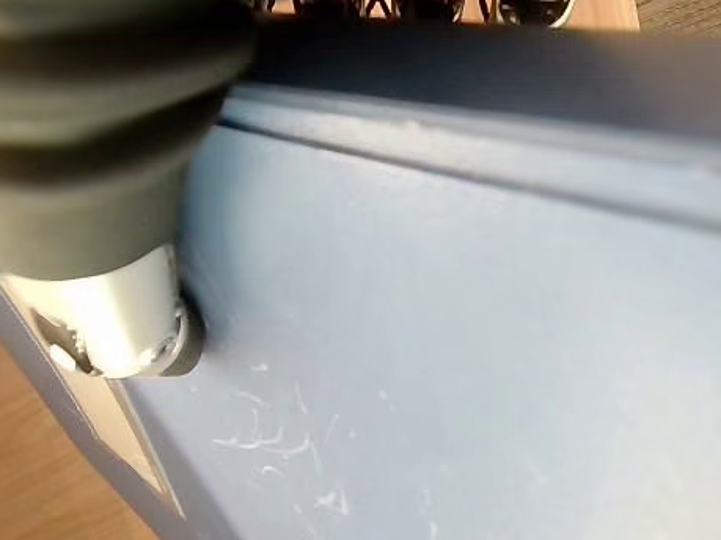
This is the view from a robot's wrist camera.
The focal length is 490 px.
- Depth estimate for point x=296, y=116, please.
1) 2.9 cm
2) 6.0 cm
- 2
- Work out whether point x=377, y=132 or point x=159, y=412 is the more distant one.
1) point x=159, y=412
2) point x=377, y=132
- 1
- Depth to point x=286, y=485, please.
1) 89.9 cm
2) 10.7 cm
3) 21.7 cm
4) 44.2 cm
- 2
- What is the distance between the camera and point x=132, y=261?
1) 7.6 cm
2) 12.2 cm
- 1
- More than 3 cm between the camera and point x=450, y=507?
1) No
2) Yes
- 2
